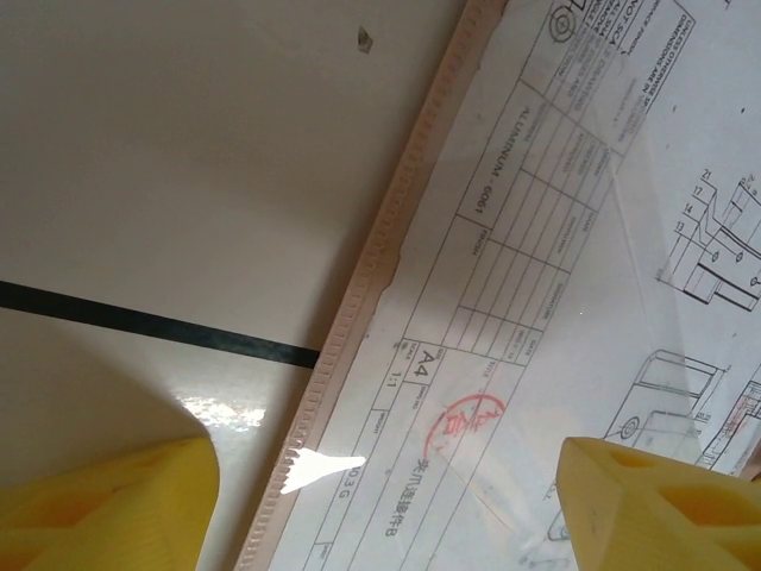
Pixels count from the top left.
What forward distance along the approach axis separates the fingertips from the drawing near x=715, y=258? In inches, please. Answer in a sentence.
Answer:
Looking down the gripper's axis, the fingertips are behind the drawing near x=715, y=258 by 2.3 in.
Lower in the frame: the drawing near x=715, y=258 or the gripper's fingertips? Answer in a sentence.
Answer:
The gripper's fingertips are lower in the frame.
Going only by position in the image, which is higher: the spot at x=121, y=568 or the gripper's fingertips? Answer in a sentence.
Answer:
The gripper's fingertips are higher in the image.
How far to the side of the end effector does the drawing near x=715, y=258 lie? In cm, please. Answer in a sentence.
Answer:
Seen from the wrist camera, the drawing near x=715, y=258 is offset from the fingertips by 9.7 cm to the right.
